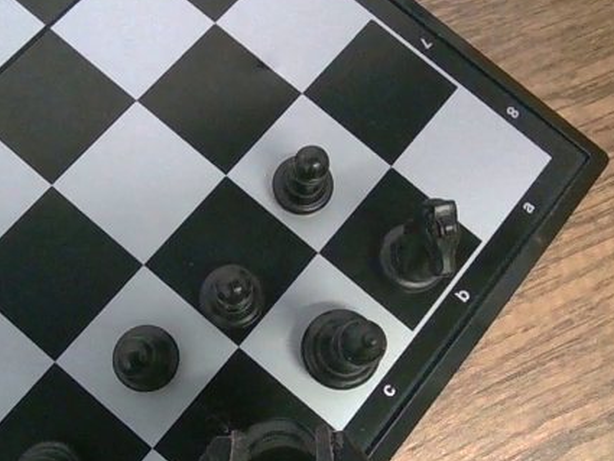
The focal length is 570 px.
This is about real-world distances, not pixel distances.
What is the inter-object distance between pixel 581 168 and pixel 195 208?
0.355ft

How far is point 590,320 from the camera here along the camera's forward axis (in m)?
0.170

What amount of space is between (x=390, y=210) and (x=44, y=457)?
104 millimetres

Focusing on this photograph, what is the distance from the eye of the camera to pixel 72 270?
5.44 inches

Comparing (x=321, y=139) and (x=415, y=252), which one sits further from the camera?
(x=321, y=139)

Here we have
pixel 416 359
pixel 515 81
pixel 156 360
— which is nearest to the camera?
pixel 156 360

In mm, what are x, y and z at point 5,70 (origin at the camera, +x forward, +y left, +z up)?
(148, 80, 43)

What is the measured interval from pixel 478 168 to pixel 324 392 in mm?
74

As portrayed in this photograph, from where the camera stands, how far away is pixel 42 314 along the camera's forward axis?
135 millimetres

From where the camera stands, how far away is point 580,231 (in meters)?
0.177

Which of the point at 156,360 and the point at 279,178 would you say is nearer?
the point at 156,360

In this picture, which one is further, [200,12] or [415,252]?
[200,12]

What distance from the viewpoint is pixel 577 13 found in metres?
0.195

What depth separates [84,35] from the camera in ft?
0.504

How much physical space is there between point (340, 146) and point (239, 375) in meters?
0.066

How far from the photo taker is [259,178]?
0.150 m

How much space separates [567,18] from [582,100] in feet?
0.096

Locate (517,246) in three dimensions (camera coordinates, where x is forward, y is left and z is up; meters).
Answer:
(0.155, -0.057, -0.004)

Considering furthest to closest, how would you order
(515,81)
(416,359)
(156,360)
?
(515,81) > (416,359) > (156,360)

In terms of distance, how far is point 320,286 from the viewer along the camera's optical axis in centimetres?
14.6

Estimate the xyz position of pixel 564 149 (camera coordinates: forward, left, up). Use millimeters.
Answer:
(164, -72, 23)

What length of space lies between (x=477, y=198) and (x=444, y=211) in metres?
0.039

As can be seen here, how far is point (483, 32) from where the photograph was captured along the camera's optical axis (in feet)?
0.620
